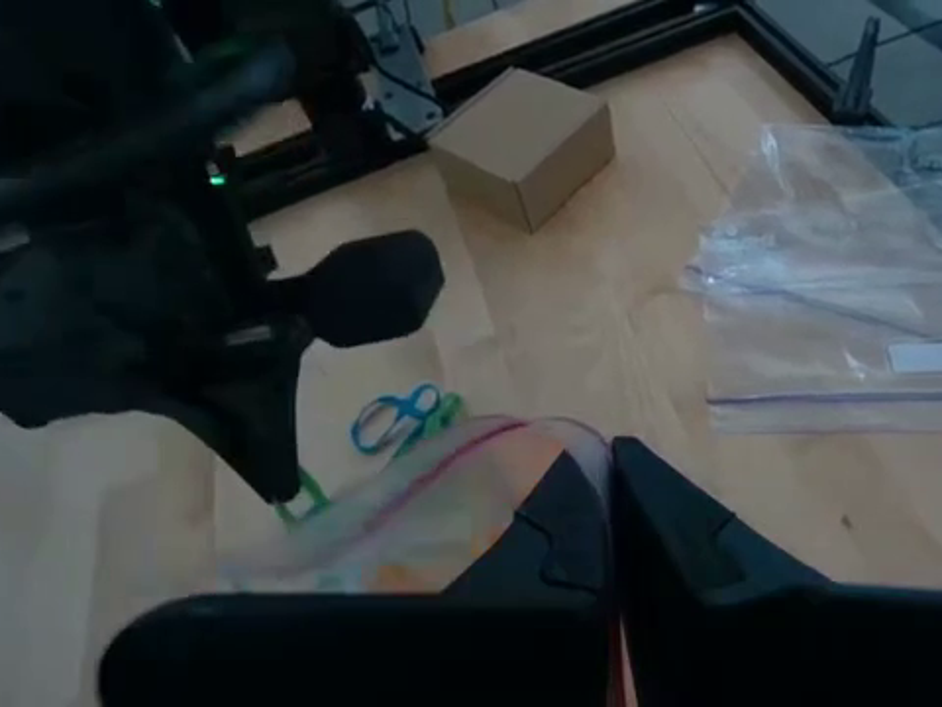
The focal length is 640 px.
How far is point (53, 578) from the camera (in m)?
0.416
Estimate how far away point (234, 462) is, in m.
0.265
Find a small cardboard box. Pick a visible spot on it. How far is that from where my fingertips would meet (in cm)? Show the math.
Where the fingertips would meet: at (601, 464), depth ≈ 10.9 cm
Small cardboard box: at (523, 144), depth ≈ 47.8 cm
Forward = object depth − fingertip depth = 47.8 − 10.9 = 36.9 cm
Right of the fingertips ≈ -2.3 cm
Down from the fingertips ≈ -17.7 cm
Distance = √(forward² + right² + down²) = √(36.9² + (-2.3)² + (-17.7)²) = 41.0 cm
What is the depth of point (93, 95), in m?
0.176
